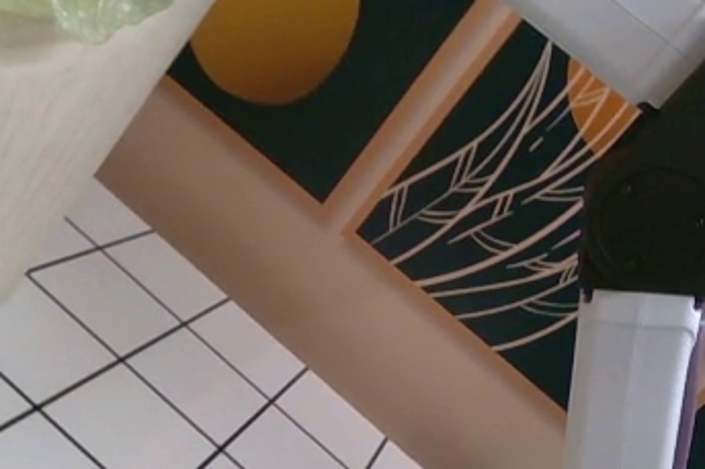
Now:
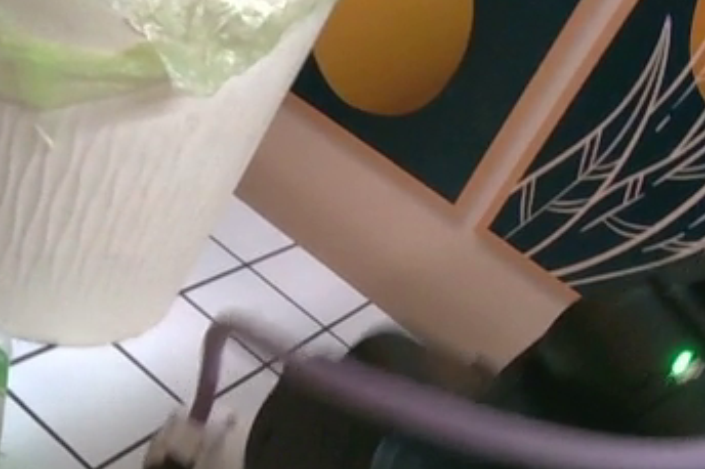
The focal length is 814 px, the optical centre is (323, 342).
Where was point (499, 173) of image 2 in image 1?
[371, 176]
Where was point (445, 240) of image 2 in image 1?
[311, 240]
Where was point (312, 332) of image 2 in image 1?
[169, 327]
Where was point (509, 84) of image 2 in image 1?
[389, 87]
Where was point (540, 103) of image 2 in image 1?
[419, 109]
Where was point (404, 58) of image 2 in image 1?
[283, 46]
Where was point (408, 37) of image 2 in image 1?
[289, 25]
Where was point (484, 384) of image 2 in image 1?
moved
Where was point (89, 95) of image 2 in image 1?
out of view
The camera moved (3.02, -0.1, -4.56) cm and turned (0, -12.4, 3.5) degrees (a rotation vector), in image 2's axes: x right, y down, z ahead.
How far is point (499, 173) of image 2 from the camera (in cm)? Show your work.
In image 1: (371, 176)
Lens distortion: small
With the camera's turn undone = (371, 176) rotated by (0, 12.4, -3.5) degrees = (542, 162)
Disparity in x = 542 - 499 = 43 px
Pixels from centre = 542 - 323 = 219 px
Depth = (focal length × move right - pixels from centre × move ahead) / disparity = (814 × 3.02 - 219 × (-4.56)) / 43 = (2458.28 - (-998.64)) / 43 = 3456.92 / 43 = 80.4 cm
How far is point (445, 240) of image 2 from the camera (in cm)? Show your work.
In image 1: (311, 240)
Lens distortion: small
With the camera's turn undone = (311, 240) rotated by (0, 12.4, -3.5) degrees = (483, 233)
Disparity in x = 483 - 445 = 38 px
Pixels from centre = 483 - 323 = 160 px
Depth = (focal length × move right - pixels from centre × move ahead) / disparity = (814 × 3.02 - 160 × (-4.56)) / 38 = (2458.28 - (-729.6)) / 38 = 3187.88 / 38 = 83.9 cm
